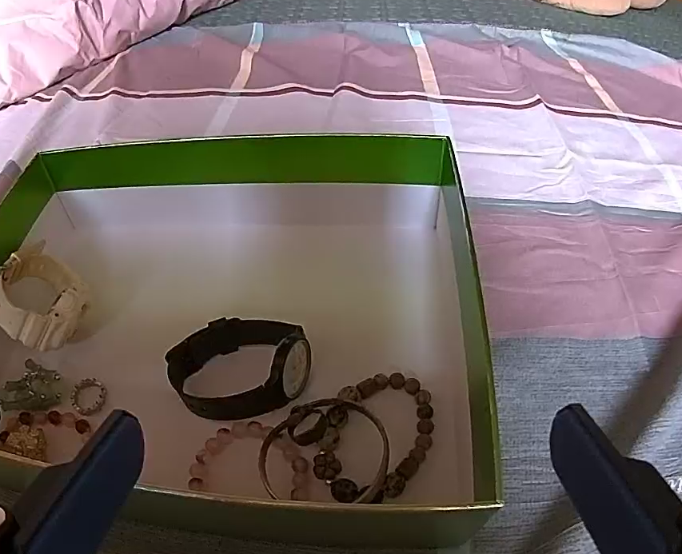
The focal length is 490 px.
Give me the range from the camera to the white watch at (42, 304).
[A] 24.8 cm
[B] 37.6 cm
[A] 24.8 cm
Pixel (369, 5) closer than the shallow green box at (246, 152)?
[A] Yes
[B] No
[B] No
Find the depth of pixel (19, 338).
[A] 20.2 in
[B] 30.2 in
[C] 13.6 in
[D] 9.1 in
[D] 9.1 in
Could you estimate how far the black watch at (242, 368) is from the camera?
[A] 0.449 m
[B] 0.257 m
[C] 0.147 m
[B] 0.257 m
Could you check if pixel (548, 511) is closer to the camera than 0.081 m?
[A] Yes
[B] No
[B] No
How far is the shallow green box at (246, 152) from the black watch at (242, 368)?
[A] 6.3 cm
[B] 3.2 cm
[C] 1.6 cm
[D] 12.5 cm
[D] 12.5 cm
